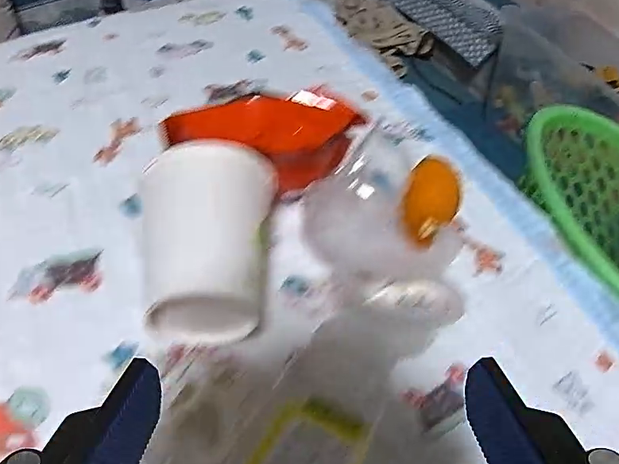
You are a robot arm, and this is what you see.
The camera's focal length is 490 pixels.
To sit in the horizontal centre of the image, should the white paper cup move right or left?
right
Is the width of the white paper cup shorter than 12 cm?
yes
